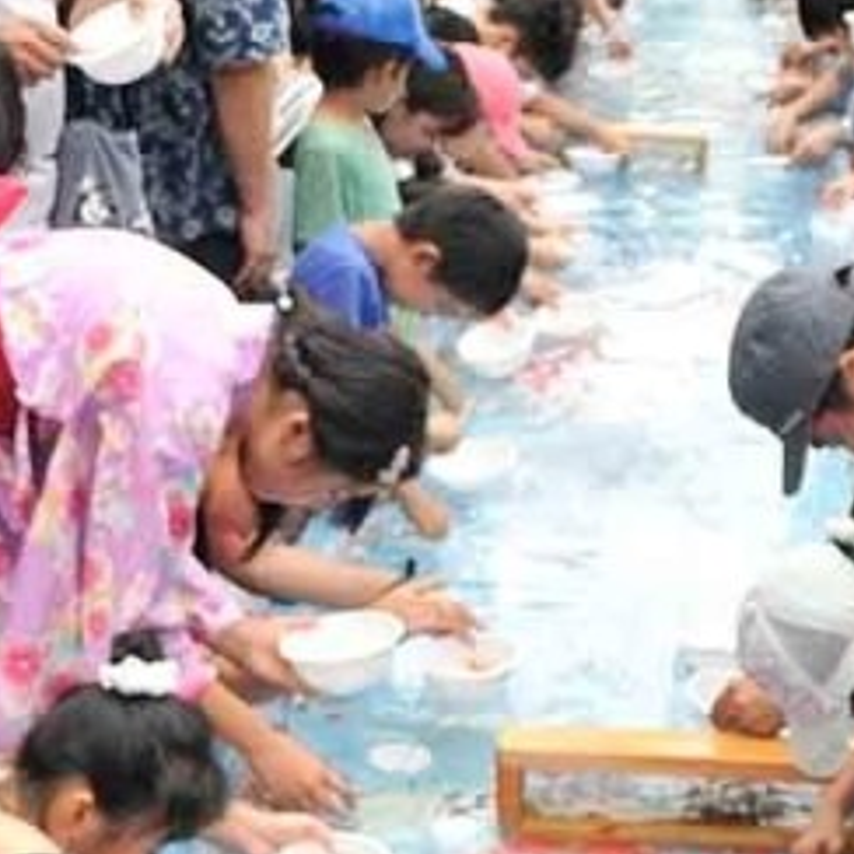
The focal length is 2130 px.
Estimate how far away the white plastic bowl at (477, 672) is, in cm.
311.1
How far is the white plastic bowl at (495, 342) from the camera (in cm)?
439.1
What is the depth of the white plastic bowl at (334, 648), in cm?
282.8
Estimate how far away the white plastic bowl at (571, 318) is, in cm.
464.1
